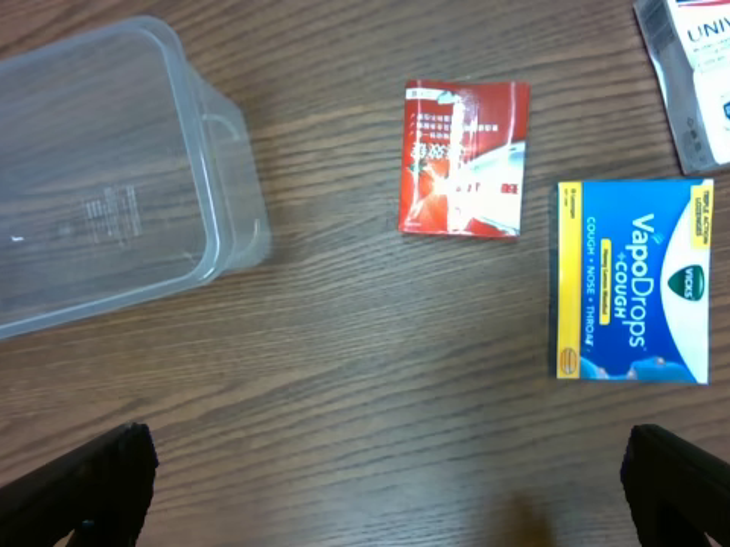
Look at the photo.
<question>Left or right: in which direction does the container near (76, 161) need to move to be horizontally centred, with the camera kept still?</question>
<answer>right</answer>
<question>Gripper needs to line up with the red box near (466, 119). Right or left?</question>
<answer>right</answer>
